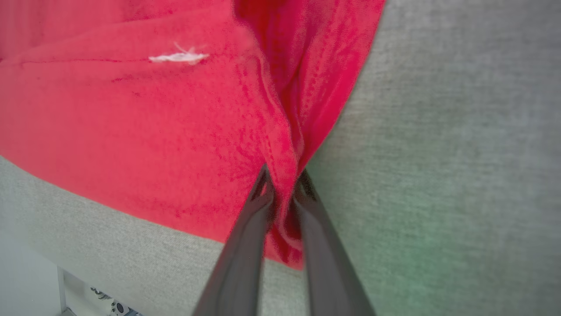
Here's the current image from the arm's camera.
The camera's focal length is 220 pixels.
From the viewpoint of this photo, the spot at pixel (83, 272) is nineteen centimetres away.
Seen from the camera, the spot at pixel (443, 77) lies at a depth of seven centimetres.
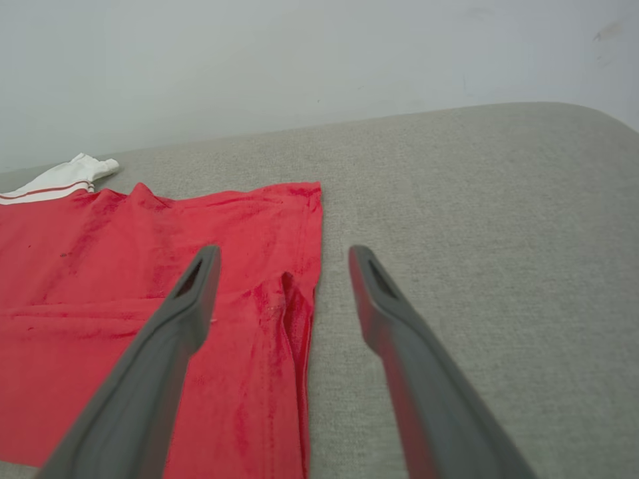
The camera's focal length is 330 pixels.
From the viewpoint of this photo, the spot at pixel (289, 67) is fifty-one centimetres away.
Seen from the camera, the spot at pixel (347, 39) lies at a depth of forty-nine centimetres.
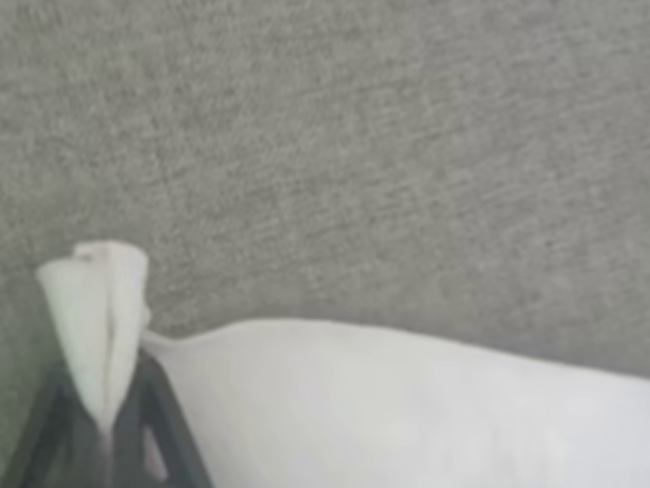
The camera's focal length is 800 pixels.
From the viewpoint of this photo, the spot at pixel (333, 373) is twelve centimetres away.
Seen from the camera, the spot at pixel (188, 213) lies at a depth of eleven centimetres.
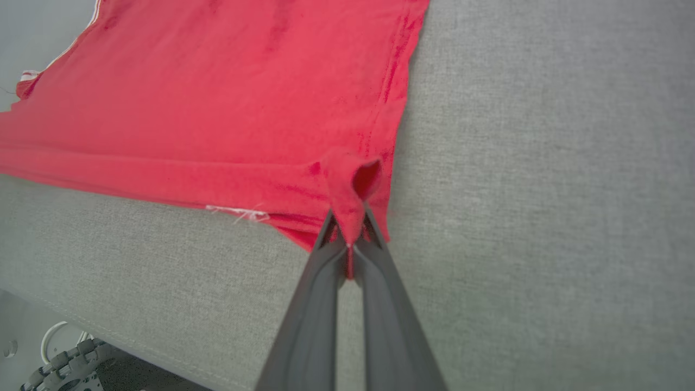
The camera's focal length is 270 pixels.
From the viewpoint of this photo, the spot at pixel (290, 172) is sixteen centimetres away.
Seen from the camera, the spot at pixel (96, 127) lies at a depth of twenty-three centimetres.
